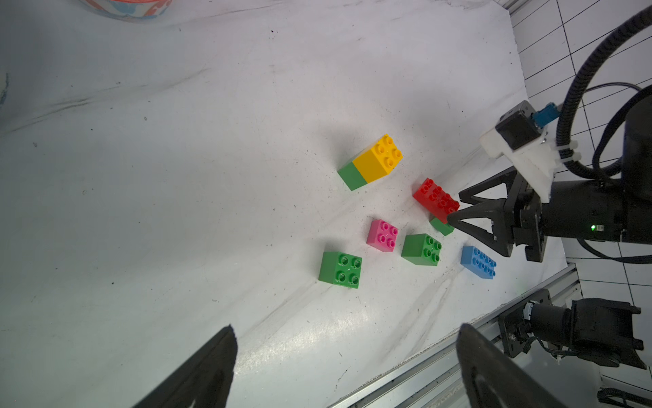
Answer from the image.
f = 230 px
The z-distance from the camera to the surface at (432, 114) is 418 millimeters.
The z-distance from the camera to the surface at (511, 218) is 246 millimeters.
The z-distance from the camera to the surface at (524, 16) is 675 millimeters.
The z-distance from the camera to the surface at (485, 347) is 72 millimeters.
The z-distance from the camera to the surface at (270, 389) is 225 millimeters.
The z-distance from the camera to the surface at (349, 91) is 332 millimeters.
